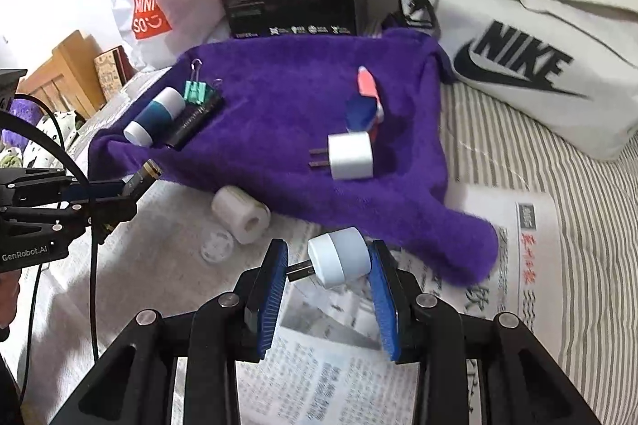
In real life, the white roll located at [245, 217] is about 42 mm long.
Between the white roll located at [245, 217] and the purple towel located at [288, 88], the one that lies farther from the camera is the purple towel.
